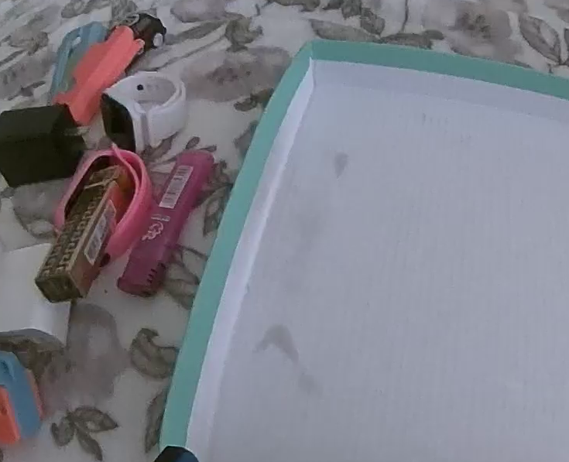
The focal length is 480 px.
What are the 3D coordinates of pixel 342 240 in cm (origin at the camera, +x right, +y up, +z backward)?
(2.5, -0.4, -20.9)

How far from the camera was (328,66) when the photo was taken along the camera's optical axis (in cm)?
25.9

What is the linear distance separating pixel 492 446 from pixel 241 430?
0.312 feet

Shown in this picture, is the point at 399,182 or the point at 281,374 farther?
the point at 399,182

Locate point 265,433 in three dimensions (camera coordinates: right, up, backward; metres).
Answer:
(-0.009, -0.074, -0.167)

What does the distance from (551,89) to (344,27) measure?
0.477 feet

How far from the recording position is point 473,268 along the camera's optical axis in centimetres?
19.2

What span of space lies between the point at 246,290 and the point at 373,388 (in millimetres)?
67

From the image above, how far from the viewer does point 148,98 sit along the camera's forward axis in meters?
0.292

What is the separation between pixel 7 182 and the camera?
0.266 metres

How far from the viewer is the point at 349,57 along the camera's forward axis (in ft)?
0.827

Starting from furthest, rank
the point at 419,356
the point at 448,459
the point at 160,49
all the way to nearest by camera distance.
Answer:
the point at 160,49 > the point at 419,356 > the point at 448,459

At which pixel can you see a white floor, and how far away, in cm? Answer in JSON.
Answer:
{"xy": [515, 308], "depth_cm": 17.9}

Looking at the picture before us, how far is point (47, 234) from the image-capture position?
24.3 centimetres

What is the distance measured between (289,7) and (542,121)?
20.2 cm

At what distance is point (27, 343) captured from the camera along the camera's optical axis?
0.680ft

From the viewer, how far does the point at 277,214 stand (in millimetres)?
222

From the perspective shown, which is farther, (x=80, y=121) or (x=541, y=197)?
(x=80, y=121)
